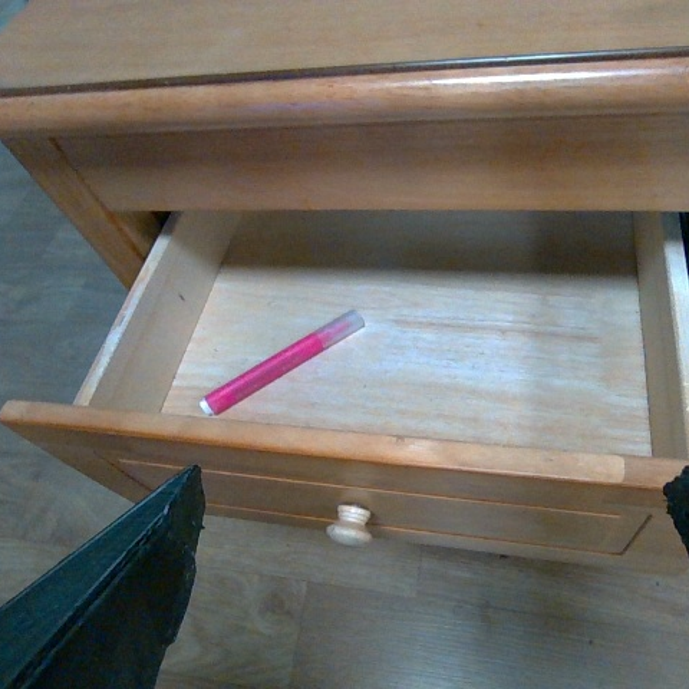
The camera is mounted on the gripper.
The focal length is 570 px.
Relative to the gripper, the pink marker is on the left.
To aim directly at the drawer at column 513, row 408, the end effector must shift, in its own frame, down.
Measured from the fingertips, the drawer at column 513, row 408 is 28.1 centimetres away.
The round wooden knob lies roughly 21.3 centimetres from the fingertips.
